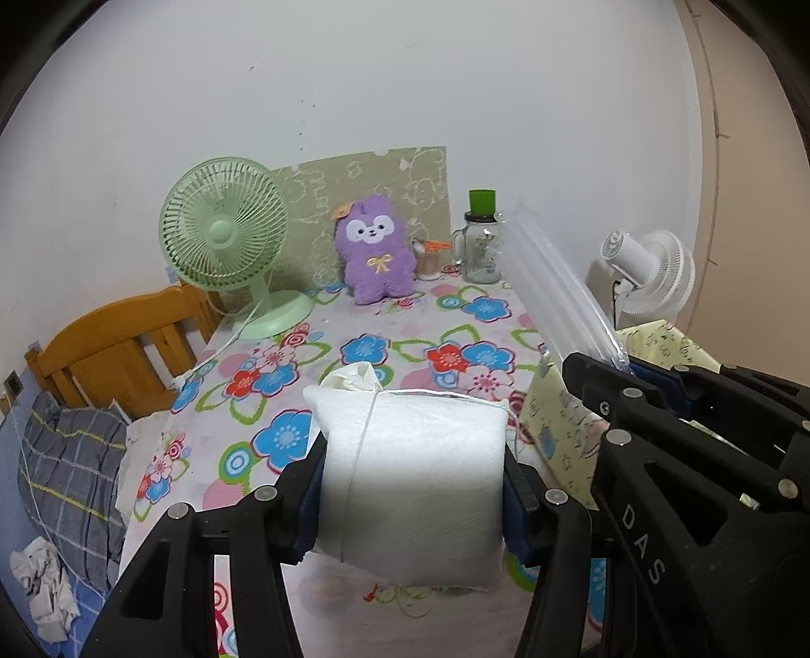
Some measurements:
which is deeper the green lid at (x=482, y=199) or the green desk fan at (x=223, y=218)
the green lid

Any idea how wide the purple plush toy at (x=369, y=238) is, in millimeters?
123 millimeters

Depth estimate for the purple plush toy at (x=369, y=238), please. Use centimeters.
55 centimeters

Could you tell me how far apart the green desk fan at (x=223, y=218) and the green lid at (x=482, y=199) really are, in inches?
17 inches

